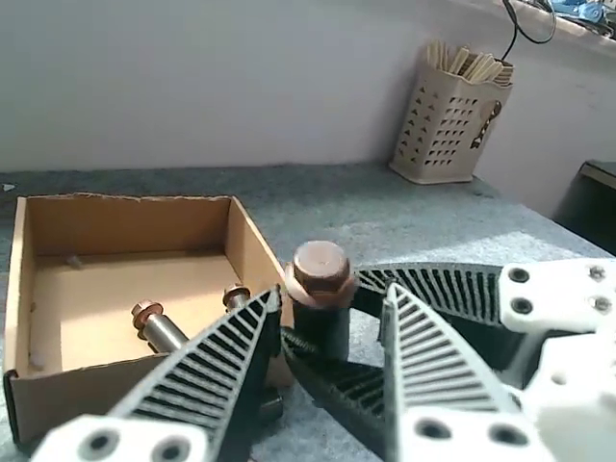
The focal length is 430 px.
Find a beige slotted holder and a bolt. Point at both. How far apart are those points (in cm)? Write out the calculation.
Beige slotted holder: pixel (449, 125), depth ≈ 56.2 cm
Bolt: pixel (321, 272), depth ≈ 11.9 cm
Difference in the image plane ≈ 23.1 cm
Depth difference = 56.2 − 11.9 = 44.3 cm
Straight-line distance = √(difference in the image plane² + depth difference²) = √(23.1² + 44.3²) = 50.0 cm
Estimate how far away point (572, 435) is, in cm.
9.2
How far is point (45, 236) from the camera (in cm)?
31.9
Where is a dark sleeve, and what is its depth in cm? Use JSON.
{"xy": [323, 338], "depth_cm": 13.0}
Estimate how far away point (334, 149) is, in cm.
60.4
